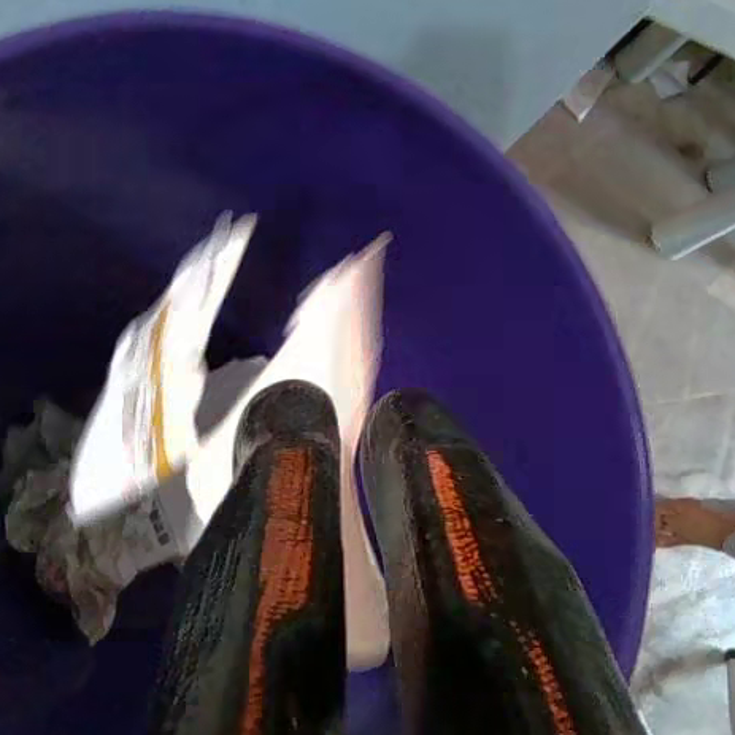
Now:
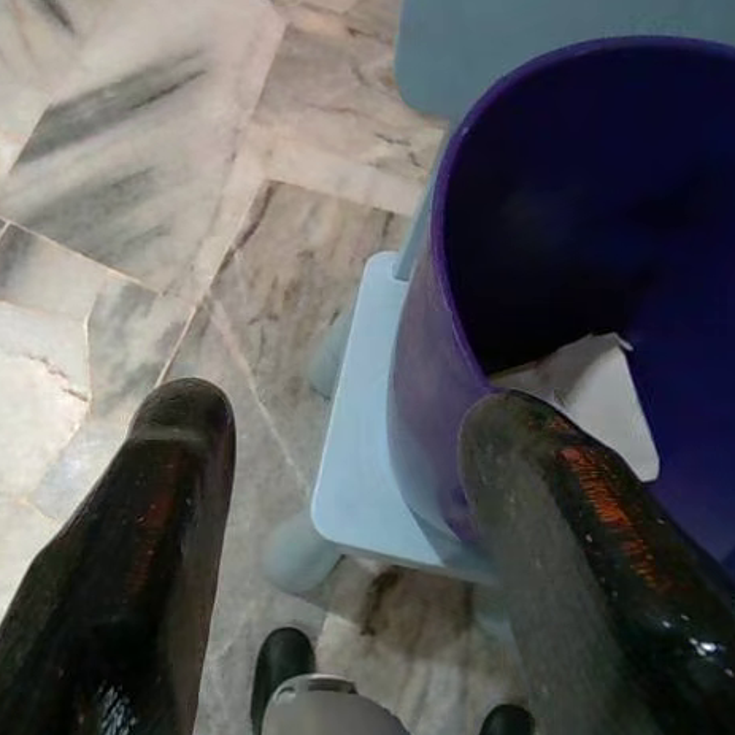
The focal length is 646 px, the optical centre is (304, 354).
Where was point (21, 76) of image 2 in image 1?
out of view
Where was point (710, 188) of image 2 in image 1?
[306, 207]
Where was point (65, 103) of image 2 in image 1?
out of view
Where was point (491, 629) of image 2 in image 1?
hidden
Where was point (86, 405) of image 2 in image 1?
out of view
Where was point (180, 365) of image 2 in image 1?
out of view
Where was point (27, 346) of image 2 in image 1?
out of view
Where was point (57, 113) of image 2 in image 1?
out of view
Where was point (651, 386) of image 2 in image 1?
hidden
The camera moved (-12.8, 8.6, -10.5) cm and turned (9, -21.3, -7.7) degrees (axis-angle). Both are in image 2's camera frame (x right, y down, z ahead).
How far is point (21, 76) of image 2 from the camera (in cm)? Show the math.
In image 1: out of view, so can't triangulate
Depth by eye: about 102.8 cm
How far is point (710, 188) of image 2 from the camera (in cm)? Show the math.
In image 1: (306, 207)
Lens distortion: small
Corrected for the turn = (306, 207) rotated by (-9, 21.3, 7.7) degrees = (569, 323)
Parallax in x = 569 - 710 = -141 px
Pixels from centre = 569 - 304 = 265 px
Depth = (focal length * move right - pixels from centre * move ahead) / parallax = (646 * (-12.8) - 265 * (-10.5)) / (-141) = (-8268.8 - (-2782.5)) / (-141) = -5486.3 / (-141) = 38.9 cm
